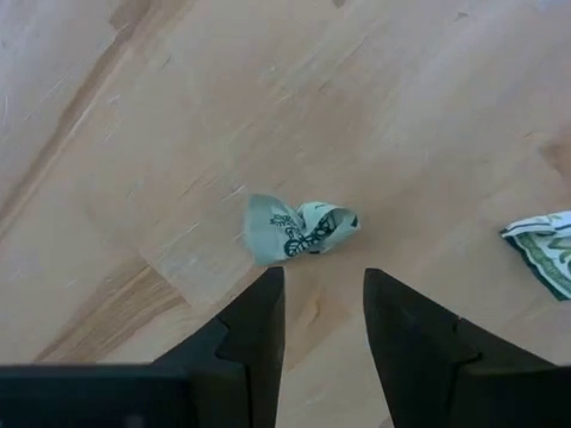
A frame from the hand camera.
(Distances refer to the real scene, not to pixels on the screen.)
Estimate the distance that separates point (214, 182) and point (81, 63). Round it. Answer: 3 inches
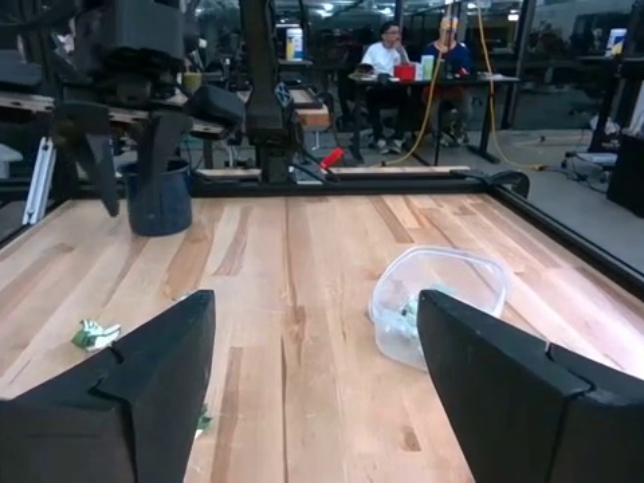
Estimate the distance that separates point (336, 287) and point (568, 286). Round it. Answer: 10 inches
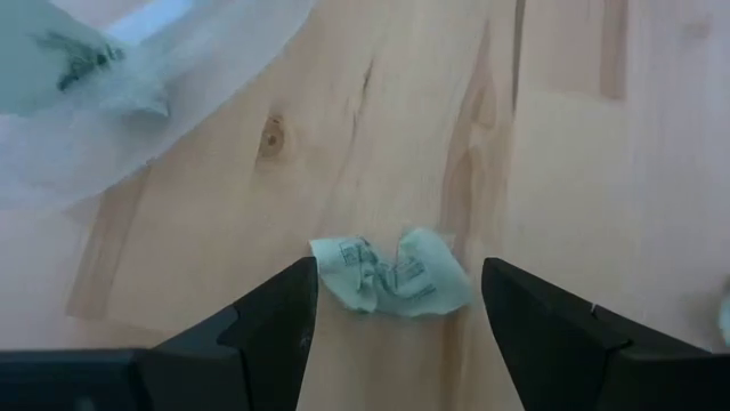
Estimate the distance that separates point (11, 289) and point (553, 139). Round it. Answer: 8 inches
